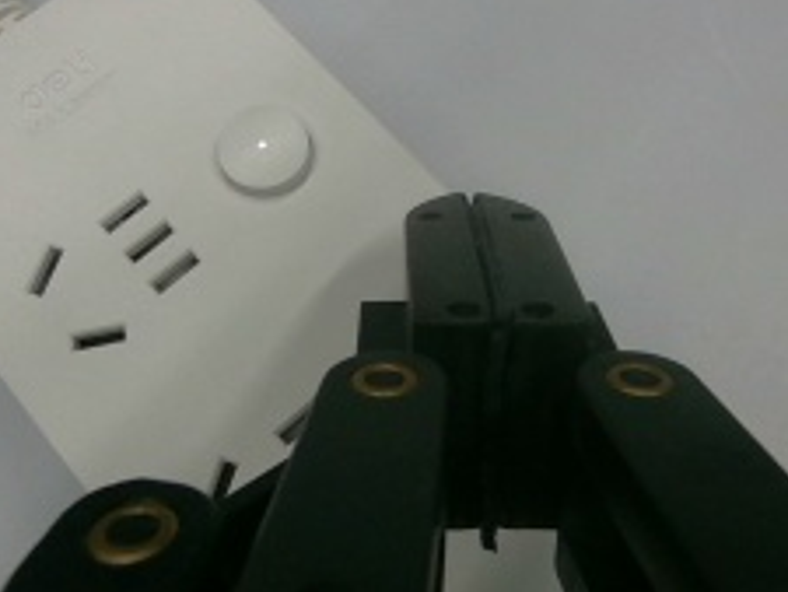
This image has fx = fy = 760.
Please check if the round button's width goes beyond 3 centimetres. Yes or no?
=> No
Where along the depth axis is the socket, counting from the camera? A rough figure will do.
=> ~11 centimetres
